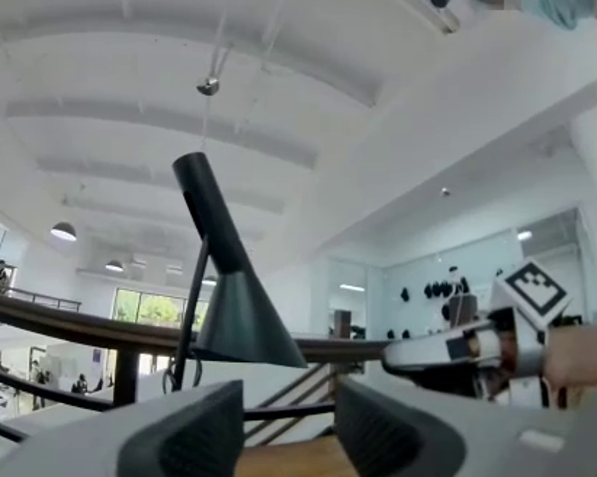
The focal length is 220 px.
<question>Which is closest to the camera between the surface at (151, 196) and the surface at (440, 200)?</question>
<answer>the surface at (440, 200)</answer>
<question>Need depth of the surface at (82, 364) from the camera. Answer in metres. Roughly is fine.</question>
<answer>3.6 m</answer>
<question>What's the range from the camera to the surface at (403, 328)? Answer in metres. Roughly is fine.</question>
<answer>3.8 m</answer>
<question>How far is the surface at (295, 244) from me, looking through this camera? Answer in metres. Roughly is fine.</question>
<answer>4.2 m</answer>
